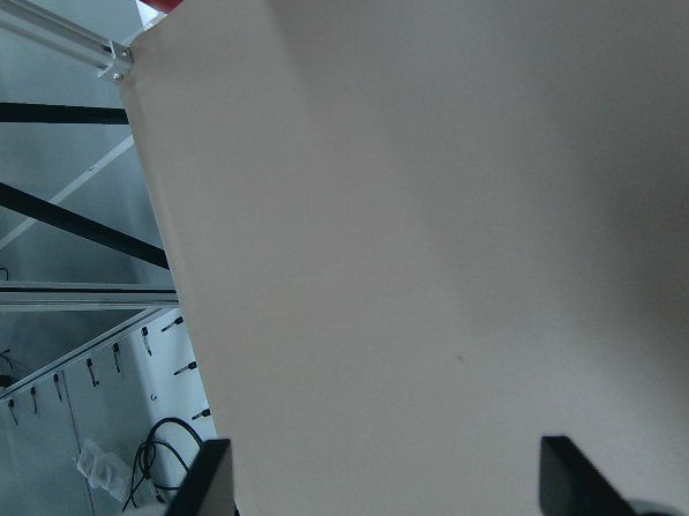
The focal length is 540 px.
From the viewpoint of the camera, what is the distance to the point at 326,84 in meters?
0.51

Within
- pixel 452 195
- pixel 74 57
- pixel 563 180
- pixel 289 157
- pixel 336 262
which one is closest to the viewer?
pixel 563 180

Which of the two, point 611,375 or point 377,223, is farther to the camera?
point 377,223

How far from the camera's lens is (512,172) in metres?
0.41

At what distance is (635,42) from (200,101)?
42.5 centimetres

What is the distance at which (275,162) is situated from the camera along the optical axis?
52.9 cm

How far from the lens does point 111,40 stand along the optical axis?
60.5cm

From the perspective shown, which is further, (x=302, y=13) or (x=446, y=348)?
(x=302, y=13)

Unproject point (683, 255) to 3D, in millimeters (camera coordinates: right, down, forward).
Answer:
(220, -2, 348)

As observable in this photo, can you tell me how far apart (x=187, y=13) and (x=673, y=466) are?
2.104ft

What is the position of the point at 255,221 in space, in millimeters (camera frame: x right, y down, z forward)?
(-88, -37, 530)

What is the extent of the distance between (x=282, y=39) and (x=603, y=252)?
0.37 metres

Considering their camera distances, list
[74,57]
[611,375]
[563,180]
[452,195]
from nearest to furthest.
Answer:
[611,375] < [563,180] < [452,195] < [74,57]

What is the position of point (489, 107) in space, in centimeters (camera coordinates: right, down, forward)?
(11.6, -12.0, 42.9)

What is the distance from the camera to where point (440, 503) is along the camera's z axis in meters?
0.40

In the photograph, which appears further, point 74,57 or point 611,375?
point 74,57

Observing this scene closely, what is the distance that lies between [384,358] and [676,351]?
0.20m

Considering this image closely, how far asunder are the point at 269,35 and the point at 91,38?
198mm

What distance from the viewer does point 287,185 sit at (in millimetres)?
517

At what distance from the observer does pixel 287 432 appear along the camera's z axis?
0.47 m

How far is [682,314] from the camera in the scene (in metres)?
0.34

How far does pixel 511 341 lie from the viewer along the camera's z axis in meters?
0.39

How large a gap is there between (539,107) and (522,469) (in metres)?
0.27
